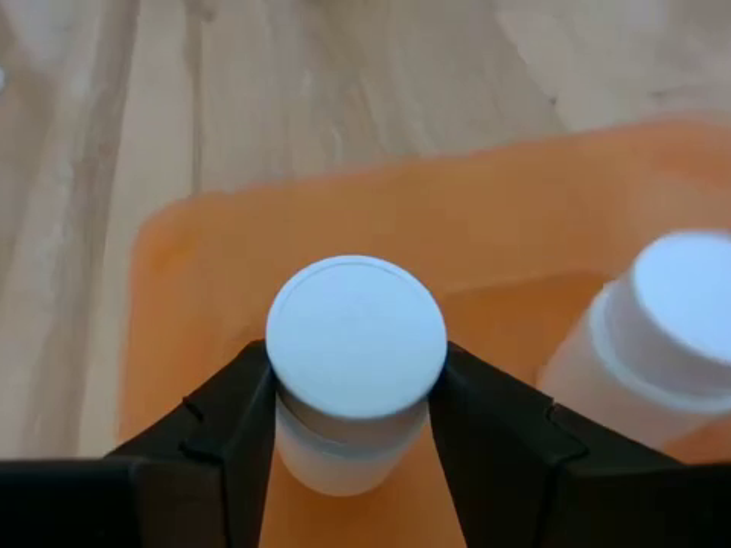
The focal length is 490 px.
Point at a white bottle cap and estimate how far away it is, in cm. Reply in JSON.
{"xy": [692, 328], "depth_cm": 10.9}
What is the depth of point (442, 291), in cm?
20.2
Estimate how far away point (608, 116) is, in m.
0.248
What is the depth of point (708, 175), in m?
0.161
